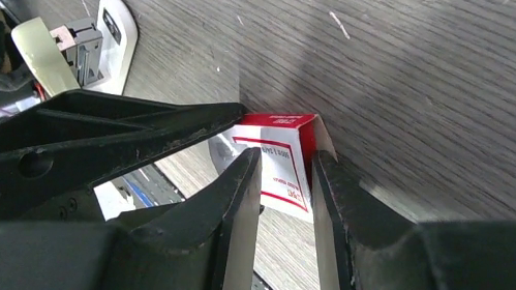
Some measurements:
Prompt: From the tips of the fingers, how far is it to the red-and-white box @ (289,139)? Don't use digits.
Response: One centimetre.

